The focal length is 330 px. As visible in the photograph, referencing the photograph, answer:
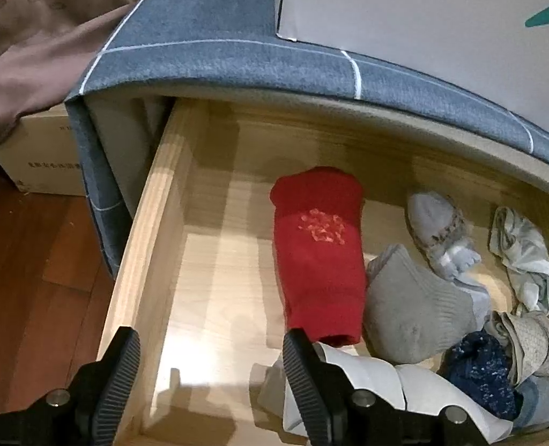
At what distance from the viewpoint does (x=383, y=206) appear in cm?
29.0

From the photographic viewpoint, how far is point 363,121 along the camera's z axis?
14.9cm

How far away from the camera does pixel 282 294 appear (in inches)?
9.28

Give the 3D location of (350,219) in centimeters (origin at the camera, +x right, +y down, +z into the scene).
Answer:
(5.4, -0.3, 22.8)

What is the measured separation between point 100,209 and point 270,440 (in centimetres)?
21.2

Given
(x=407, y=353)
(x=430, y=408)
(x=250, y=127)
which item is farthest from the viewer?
(x=250, y=127)

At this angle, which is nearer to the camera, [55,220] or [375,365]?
[375,365]

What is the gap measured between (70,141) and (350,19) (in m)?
0.47

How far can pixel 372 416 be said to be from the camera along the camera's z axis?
6.5 cm

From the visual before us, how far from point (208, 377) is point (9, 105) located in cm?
50.6

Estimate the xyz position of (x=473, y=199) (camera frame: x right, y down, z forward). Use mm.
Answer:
(224, -29, 320)

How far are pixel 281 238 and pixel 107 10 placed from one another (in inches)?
18.94

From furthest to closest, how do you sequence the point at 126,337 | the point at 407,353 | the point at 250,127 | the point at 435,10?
the point at 250,127 → the point at 407,353 → the point at 435,10 → the point at 126,337

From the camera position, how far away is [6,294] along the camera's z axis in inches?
18.15

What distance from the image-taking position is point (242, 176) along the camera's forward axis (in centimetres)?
27.9

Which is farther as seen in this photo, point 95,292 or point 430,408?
point 95,292

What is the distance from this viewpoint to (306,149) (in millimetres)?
306

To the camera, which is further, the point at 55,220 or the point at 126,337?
the point at 55,220

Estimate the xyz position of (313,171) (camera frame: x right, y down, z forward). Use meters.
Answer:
(0.030, -0.038, 0.241)

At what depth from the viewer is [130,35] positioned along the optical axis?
0.484 ft

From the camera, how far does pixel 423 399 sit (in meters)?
0.17

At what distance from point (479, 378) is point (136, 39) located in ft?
1.02

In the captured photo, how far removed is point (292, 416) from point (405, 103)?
16.0 cm
